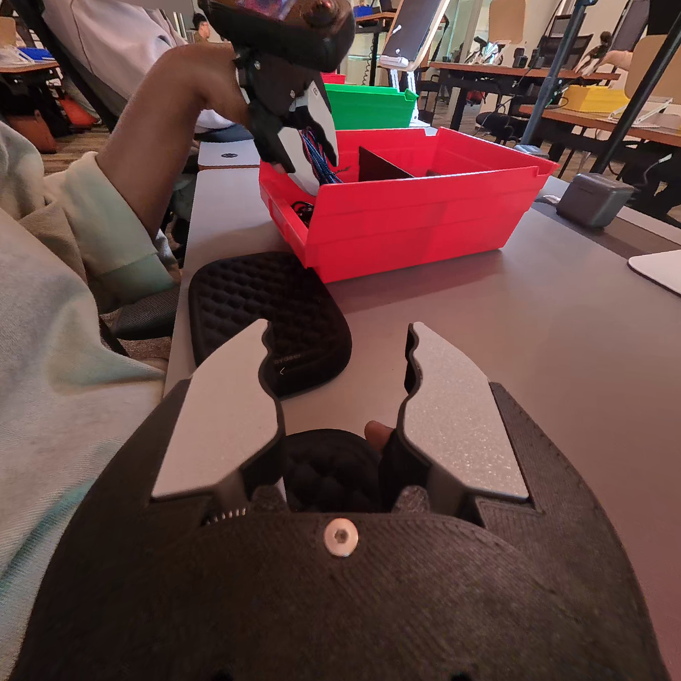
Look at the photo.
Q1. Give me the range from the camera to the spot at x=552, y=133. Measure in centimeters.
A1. I'd estimate 173.2 centimeters.

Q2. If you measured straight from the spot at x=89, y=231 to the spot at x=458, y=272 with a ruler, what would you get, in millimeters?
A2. Best guess: 391 millimeters.

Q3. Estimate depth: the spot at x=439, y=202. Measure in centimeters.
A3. That's 28.3 centimeters.

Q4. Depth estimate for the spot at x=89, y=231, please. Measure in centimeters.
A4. The depth is 27.6 centimeters.

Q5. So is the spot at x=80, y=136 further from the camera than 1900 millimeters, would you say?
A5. Yes.

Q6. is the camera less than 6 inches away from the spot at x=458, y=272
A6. No.

